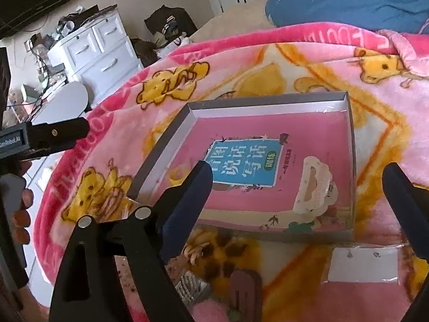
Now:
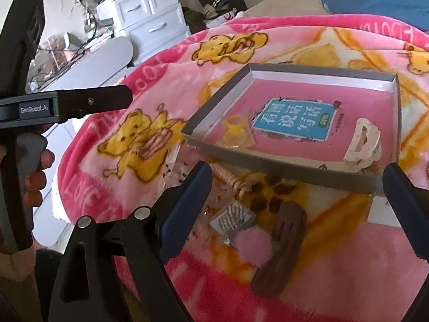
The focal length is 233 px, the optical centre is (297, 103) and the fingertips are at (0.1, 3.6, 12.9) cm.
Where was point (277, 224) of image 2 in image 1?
[232, 294]
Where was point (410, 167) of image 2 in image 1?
[374, 203]
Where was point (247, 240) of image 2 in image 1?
[203, 315]
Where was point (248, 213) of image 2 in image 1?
[202, 282]
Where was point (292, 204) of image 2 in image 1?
[242, 273]
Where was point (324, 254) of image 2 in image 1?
[289, 318]
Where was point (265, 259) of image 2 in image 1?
out of view
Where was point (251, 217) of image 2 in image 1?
[206, 286]
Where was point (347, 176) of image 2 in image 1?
[301, 228]
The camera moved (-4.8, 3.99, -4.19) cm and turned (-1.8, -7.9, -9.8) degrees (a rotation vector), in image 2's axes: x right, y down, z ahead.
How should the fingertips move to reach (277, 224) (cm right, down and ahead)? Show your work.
Same point in image 1: (232, 294)
Lens distortion: too large to triangulate
Depth ≈ 21.5 cm
Right of the camera ≈ -2.1 cm
Down from the camera ≈ 12.4 cm
From the fingertips = (right, down, depth) − fingertips = (-2.1, 12.4, 21.5) − (0.1, 3.6, 12.9) = (-2.2, 8.8, 8.6) cm
Between the fingers? no
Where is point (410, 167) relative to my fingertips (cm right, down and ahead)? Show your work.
Same point in image 1: (374, 203)
Lens distortion: too large to triangulate
Depth ≈ 27.4 cm
Right of the camera ≈ 15.0 cm
Down from the camera ≈ 8.5 cm
From the fingertips = (right, down, depth) − fingertips = (15.0, 8.5, 27.4) − (0.1, 3.6, 12.9) = (14.9, 4.9, 14.5) cm
Between the fingers? no
